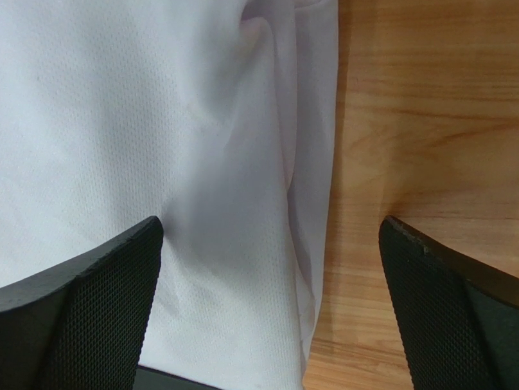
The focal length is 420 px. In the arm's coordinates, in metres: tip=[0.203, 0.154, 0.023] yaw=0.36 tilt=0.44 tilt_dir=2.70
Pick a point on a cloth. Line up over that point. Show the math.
Cloth: pixel (104, 77)
Spot straight below the gripper: (273, 222)
Error right in the picture ≈ -0.048 m
Error up in the picture ≈ 0.053 m
Picture right, in the arm's axes = (cos(yaw), sin(yaw)) = (cos(0.36), sin(0.36)) = (0.936, 0.352)
Picture up, in the arm's axes = (-sin(yaw), cos(yaw)) = (-0.352, 0.936)
Move = error right × picture right + error up × picture up = -0.048 × (0.936, 0.352) + 0.053 × (-0.352, 0.936) = (-0.064, 0.033) m
Goal = tip + move = (0.203, 0.154) + (-0.064, 0.033) = (0.139, 0.187) m
Length of the move = √((-0.064)² + 0.033²) = 0.072 m
Lined up before the move (within 0.02 m)? 0.072 ≥ 0.02, so no
